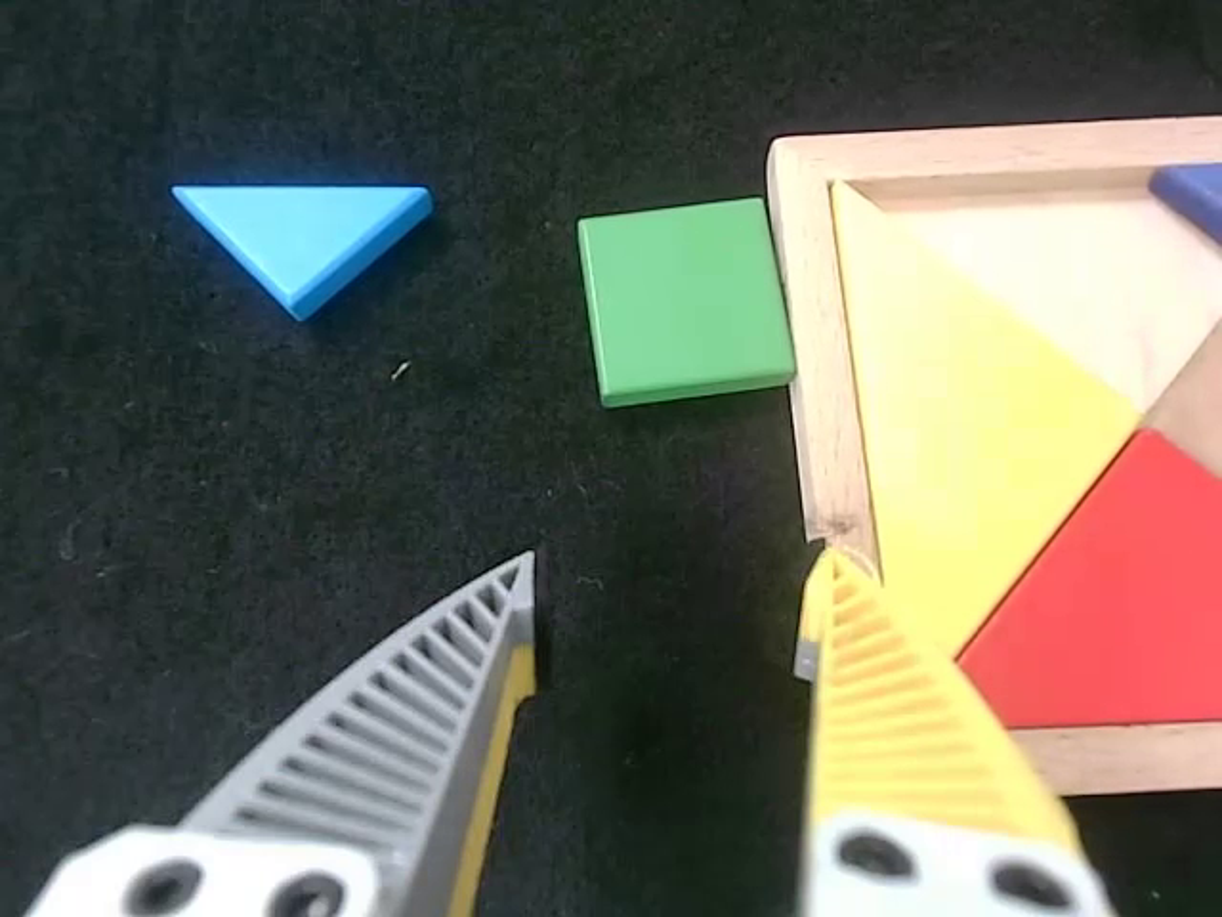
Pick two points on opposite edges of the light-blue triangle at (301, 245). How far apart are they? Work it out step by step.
True size ≈ 2.5 cm
Edges: (301, 186), (301, 319)
Size in pixels = 319 − 186 = 133 px
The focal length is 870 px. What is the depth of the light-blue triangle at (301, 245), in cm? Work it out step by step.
Depth = focal length × true size ÷ size in pixels = 870 × 2.5 ÷ 133 = 16.4 cm
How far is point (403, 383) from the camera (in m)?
0.160
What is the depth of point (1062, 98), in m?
0.175
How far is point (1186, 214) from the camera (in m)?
0.167
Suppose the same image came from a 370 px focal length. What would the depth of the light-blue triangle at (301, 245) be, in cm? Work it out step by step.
Depth = focal length × true size ÷ size in pixels = 370 × 2.5 ÷ 133 = 7.0 cm
